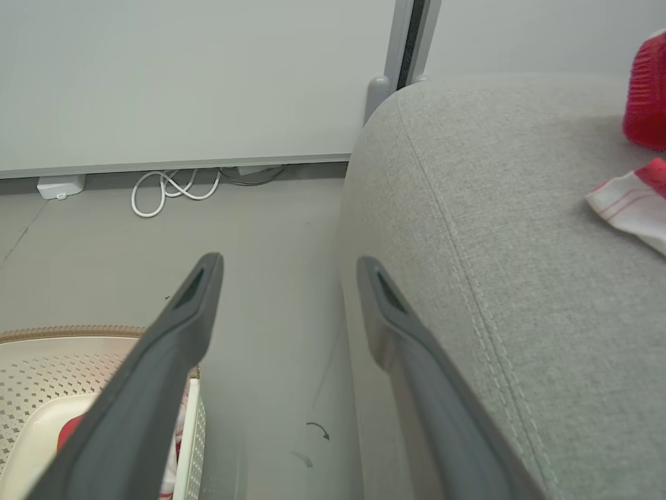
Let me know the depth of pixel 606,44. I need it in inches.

About 25.1 in

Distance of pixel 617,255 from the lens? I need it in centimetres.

About 19.1 cm

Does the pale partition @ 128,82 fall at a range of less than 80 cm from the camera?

Yes

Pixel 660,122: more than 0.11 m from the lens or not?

Yes

